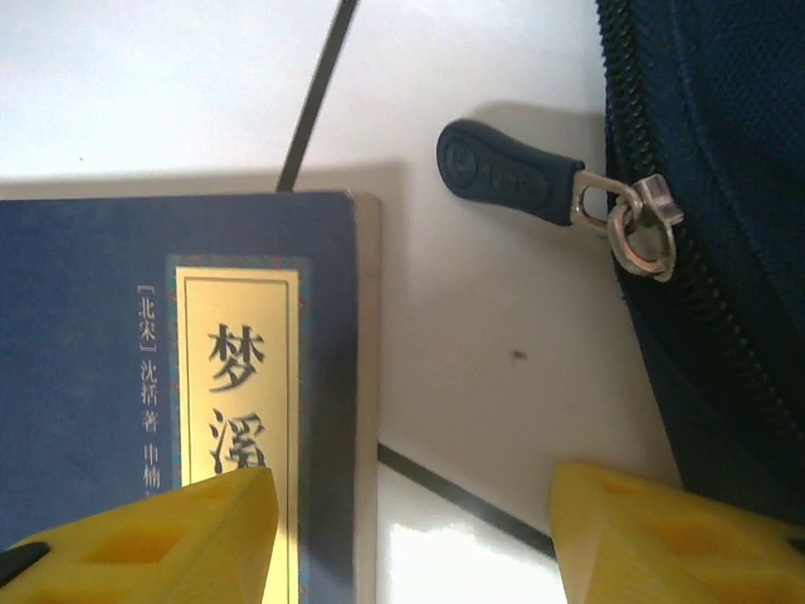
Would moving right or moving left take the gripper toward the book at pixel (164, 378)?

Left.

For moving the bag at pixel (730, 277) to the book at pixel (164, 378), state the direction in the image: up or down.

Down.

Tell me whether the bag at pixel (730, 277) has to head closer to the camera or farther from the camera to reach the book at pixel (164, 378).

Farther.

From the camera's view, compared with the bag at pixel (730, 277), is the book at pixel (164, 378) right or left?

Left.

